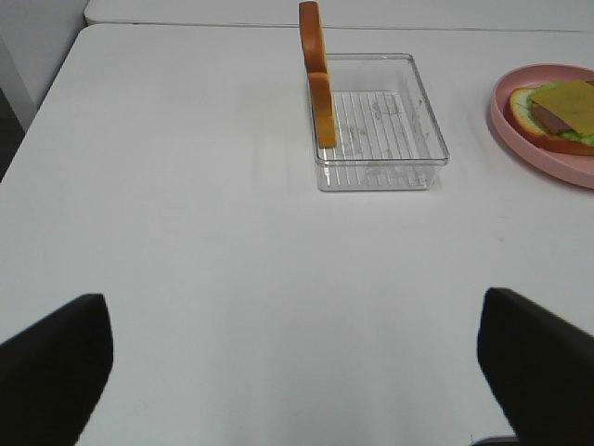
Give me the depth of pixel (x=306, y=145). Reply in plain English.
From the viewpoint of this photo, pixel (x=306, y=145) is 53.0 cm away.

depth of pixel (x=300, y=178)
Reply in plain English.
Relative to the camera, pixel (x=300, y=178) sits at a depth of 49.4 cm.

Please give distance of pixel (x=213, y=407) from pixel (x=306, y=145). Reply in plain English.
The distance separating pixel (x=213, y=407) and pixel (x=306, y=145) is roughly 29.8 cm.

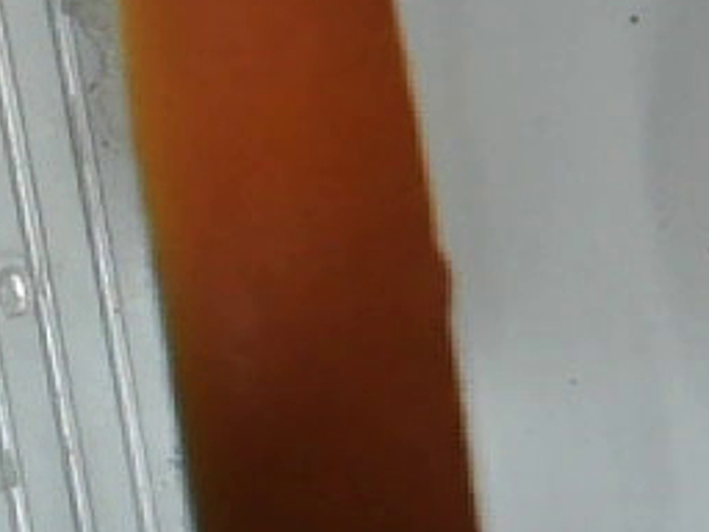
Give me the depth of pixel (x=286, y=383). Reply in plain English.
From the viewpoint of this photo, pixel (x=286, y=383) is 8.2 cm away.

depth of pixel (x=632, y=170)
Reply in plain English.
Relative to the camera, pixel (x=632, y=170) sits at a depth of 22.0 cm.

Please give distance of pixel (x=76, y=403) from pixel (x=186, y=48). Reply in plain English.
The distance separating pixel (x=76, y=403) and pixel (x=186, y=48) is roughly 16.0 cm.

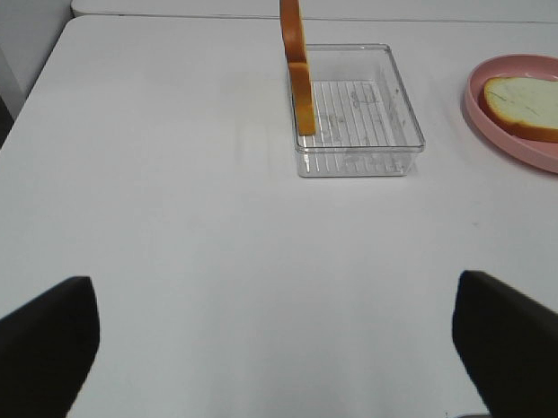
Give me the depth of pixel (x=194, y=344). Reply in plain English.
From the viewpoint of this photo, pixel (x=194, y=344) is 36.4 cm away.

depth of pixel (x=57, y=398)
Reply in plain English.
Relative to the camera, pixel (x=57, y=398) sits at a depth of 10.1 cm.

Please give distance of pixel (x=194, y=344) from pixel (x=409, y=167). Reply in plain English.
The distance separating pixel (x=194, y=344) and pixel (x=409, y=167) is roughly 28.4 cm.

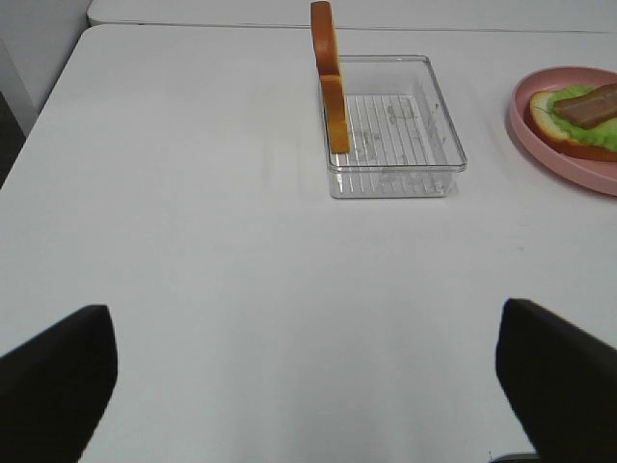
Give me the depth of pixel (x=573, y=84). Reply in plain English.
From the viewpoint of this photo, pixel (x=573, y=84) is 59.7 cm away.

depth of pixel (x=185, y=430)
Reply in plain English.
Relative to the camera, pixel (x=185, y=430) sits at a depth of 33.5 cm.

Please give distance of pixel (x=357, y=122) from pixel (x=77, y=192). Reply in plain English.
The distance separating pixel (x=357, y=122) and pixel (x=77, y=192) is roughly 31.2 cm.

